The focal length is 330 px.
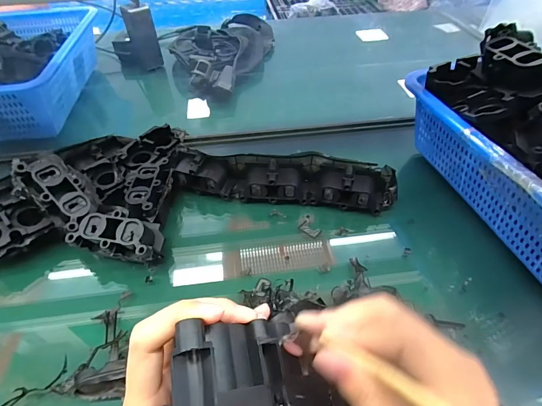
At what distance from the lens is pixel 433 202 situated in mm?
513

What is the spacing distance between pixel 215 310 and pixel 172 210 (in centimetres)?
33.1

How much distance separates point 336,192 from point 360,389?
0.31 m

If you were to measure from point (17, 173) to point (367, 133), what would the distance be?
1.681 feet

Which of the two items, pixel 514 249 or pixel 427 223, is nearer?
pixel 514 249

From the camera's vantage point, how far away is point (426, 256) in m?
0.52

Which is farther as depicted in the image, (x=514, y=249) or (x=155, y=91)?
(x=155, y=91)

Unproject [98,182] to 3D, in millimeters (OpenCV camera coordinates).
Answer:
(-242, -29, 460)

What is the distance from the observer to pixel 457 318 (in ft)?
1.54

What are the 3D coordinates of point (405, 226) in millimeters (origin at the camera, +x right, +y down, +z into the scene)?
(229, 40, 562)

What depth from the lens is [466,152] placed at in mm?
410

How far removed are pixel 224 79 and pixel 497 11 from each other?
2.336 ft

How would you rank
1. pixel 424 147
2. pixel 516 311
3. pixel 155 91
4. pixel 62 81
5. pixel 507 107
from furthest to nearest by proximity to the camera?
1. pixel 155 91
2. pixel 62 81
3. pixel 424 147
4. pixel 516 311
5. pixel 507 107

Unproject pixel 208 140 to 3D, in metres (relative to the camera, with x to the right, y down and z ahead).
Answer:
(-0.110, -0.111, 0.583)

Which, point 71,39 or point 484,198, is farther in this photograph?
point 71,39

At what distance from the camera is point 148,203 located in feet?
1.34

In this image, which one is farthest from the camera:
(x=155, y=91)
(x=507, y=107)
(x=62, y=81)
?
(x=155, y=91)

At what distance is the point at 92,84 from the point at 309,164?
0.60 metres

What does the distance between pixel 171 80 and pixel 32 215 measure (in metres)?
0.52

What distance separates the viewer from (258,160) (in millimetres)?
456

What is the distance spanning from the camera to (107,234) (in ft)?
1.23

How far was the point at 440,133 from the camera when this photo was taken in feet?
1.48

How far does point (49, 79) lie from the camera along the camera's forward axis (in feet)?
1.78
